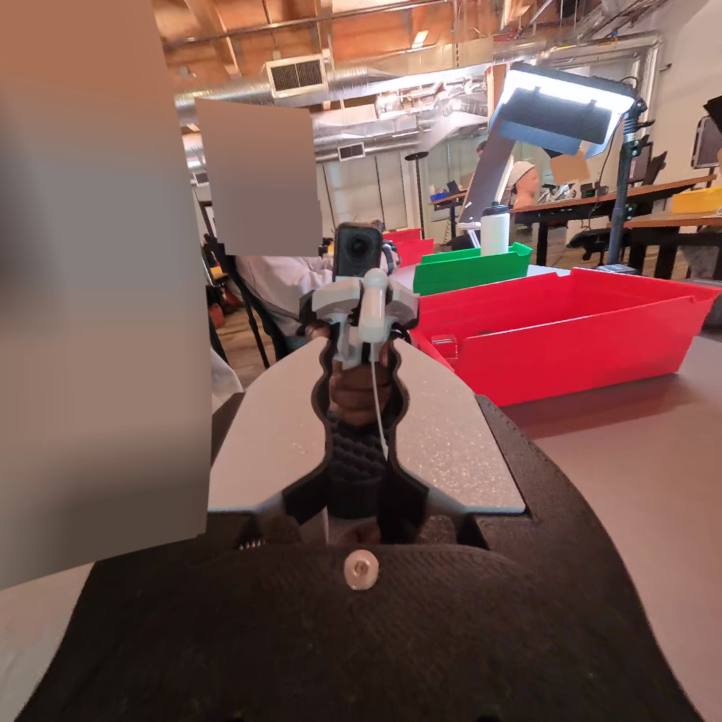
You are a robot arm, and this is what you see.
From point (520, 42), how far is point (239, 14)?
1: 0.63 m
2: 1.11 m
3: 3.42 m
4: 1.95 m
3
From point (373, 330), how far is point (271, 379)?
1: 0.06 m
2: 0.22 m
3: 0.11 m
1
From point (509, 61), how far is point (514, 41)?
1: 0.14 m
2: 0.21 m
2
